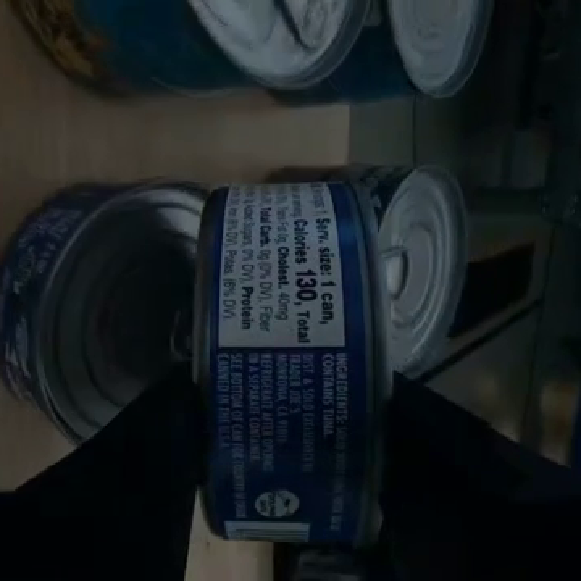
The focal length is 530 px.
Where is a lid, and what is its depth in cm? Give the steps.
Location: (422, 239)
Edges: (422, 168), (422, 370)
Size in the image = 370 - 168 = 202 px
Physical size ≈ 8.5 cm
Distance = focal length * physical size / size in the image = 530 * 8.5 / 202 = 22.3 cm
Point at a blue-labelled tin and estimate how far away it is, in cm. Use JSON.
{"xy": [289, 346], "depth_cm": 8.5}
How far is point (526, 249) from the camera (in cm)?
336.0
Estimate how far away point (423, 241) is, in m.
0.208
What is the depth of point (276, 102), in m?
0.225
